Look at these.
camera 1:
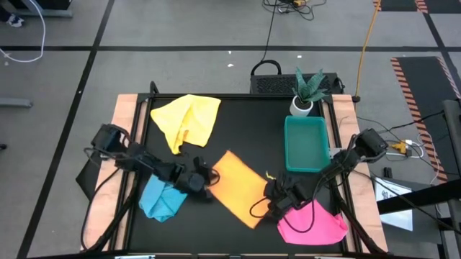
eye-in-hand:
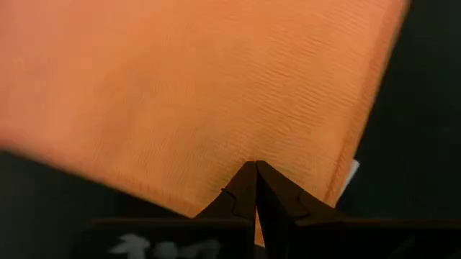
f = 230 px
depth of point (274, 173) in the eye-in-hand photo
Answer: 8.9 cm
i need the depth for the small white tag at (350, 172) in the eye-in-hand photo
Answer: 10.7 cm
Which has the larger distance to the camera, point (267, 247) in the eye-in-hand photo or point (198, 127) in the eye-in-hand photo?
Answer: point (198, 127) in the eye-in-hand photo
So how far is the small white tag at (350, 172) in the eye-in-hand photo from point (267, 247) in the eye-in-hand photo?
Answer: 5.3 cm
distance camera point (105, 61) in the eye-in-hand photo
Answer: 10.6 cm
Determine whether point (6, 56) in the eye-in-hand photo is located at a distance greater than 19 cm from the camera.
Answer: no
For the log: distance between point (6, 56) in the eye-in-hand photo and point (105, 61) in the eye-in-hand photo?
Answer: 4.6 cm
